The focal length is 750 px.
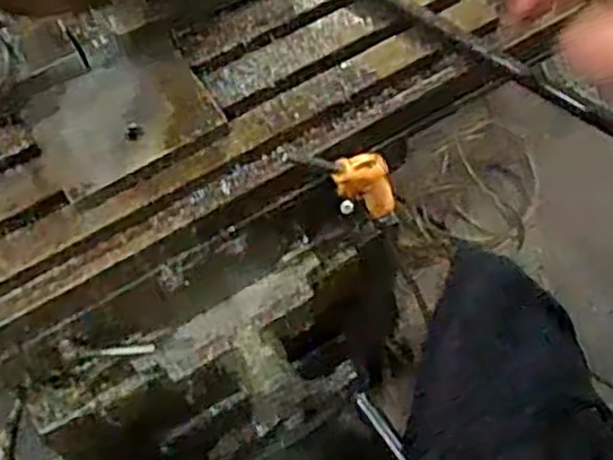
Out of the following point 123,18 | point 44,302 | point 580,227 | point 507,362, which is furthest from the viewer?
point 580,227

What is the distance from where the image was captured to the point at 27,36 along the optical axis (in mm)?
584

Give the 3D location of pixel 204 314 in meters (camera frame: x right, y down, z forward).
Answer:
(-0.092, 0.076, 0.698)

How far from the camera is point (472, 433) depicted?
2.175 ft

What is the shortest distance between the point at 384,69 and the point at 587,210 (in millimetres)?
988

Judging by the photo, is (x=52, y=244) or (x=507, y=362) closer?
(x=52, y=244)

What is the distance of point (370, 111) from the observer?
592mm

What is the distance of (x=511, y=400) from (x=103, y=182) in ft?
1.304

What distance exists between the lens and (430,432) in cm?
70.8

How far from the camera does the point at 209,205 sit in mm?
562

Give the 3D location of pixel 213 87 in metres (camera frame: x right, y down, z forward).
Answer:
(-0.075, -0.116, 0.604)

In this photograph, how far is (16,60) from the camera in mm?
569

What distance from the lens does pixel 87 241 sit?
21.89 inches

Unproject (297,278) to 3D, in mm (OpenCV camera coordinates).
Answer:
(-8, 45, 717)

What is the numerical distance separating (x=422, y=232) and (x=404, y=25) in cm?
89.2

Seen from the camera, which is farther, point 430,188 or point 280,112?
point 430,188

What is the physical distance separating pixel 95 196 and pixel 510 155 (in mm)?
1142

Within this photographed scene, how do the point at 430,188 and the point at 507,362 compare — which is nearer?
the point at 507,362

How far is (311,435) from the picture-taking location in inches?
28.45

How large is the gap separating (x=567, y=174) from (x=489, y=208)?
0.169 m

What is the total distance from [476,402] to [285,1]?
40.1cm

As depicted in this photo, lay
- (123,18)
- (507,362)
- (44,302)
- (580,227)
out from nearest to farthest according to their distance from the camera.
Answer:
1. (44,302)
2. (123,18)
3. (507,362)
4. (580,227)

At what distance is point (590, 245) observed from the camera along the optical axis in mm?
1503
